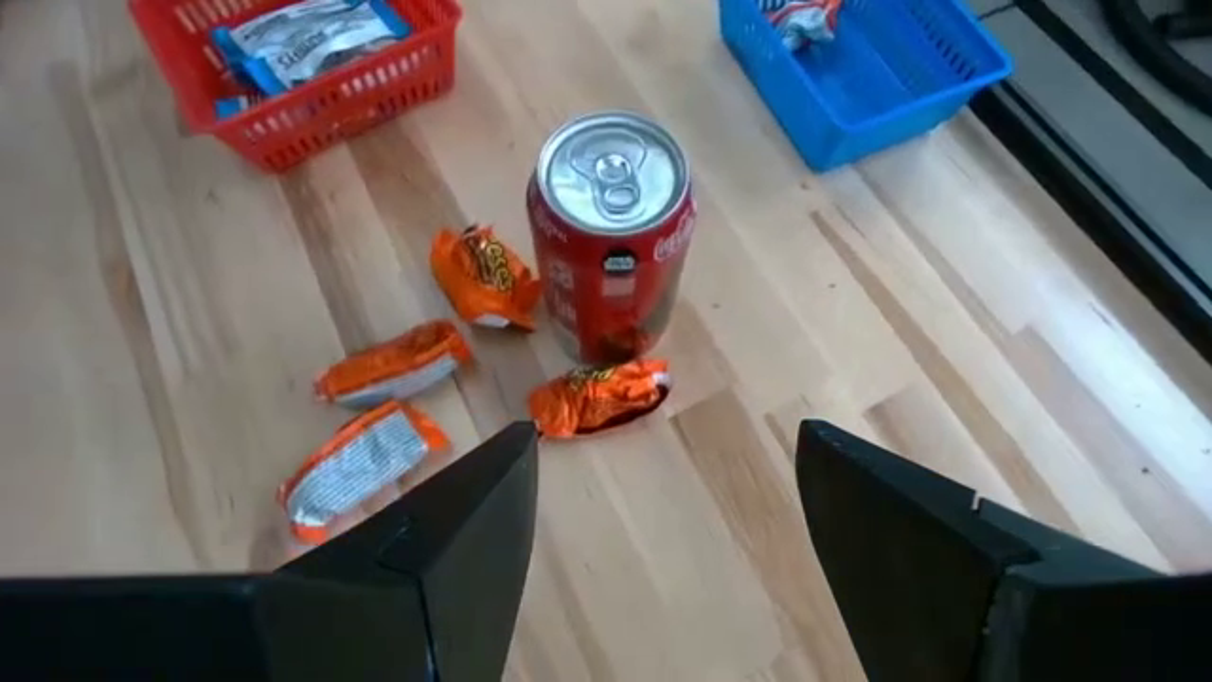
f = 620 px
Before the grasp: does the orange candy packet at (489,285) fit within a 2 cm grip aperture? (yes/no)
no
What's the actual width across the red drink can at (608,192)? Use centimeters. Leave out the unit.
6
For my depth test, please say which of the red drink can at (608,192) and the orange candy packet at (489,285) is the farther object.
orange candy packet
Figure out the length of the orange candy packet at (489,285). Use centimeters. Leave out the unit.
7
